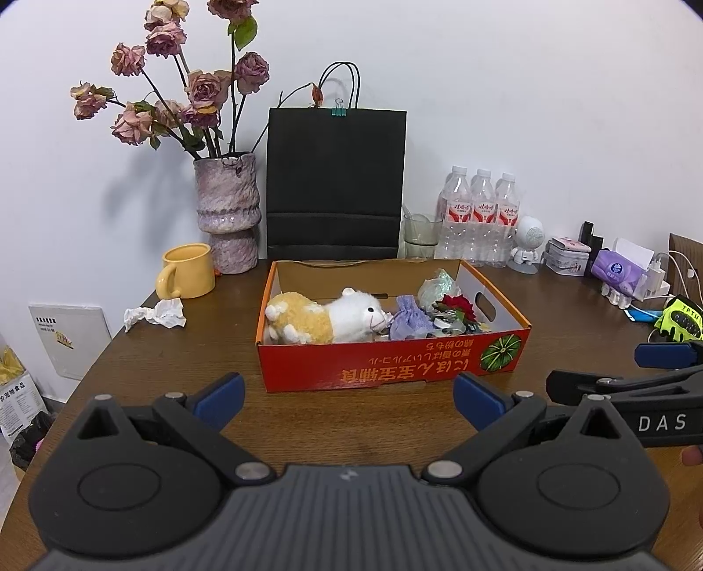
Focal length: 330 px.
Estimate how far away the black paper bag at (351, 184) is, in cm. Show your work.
Real size ≈ 24.9 cm
Edges: (266, 183), (402, 185)
Size in pixels = √((402 − 266)² + (185 − 183)²) = 136 px
Distance = focal length × real size / size in pixels = 330 × 24.9 / 136 = 60.4 cm
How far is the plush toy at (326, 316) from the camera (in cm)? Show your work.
Real size ≈ 13.4 cm
Edges: (267, 321), (384, 312)
Size in pixels = √((384 − 267)² + (321 − 312)²) = 117 px
Distance = focal length × real size / size in pixels = 330 × 13.4 / 117 = 37.8 cm
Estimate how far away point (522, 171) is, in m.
0.676
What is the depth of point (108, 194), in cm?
64.4
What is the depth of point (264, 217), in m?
0.686
